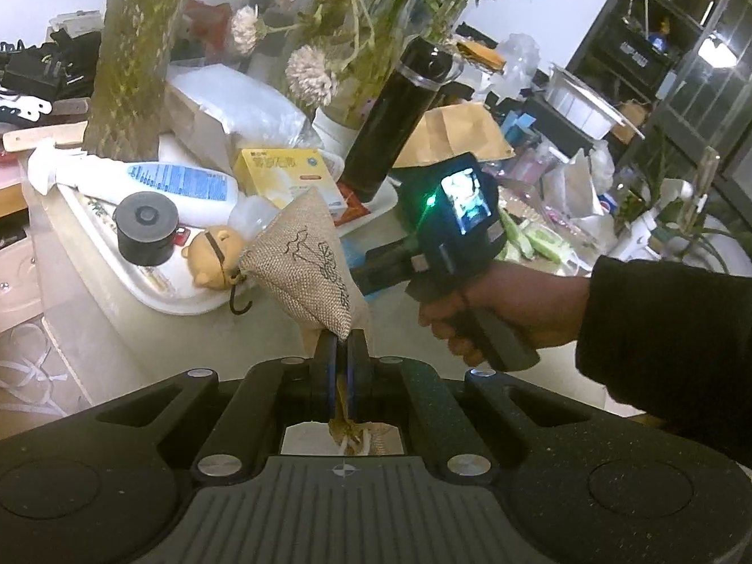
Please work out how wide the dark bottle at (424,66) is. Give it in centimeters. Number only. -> 6.0
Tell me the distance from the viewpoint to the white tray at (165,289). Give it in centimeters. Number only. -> 34.3
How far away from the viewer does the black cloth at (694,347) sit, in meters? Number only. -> 0.212
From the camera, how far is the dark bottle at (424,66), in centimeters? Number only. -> 46.3
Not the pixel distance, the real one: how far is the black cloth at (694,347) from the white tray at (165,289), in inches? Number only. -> 16.8
